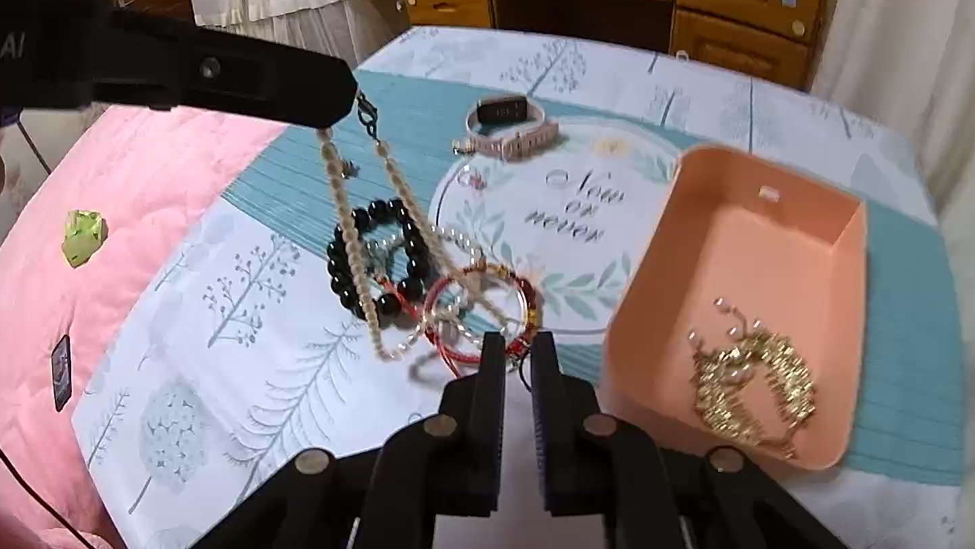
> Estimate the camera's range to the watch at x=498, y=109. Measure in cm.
It's about 34.1 cm away.
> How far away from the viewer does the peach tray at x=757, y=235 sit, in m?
The peach tray at x=757, y=235 sits about 0.249 m away.
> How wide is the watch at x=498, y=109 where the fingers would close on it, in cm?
That'd be about 7.7 cm.
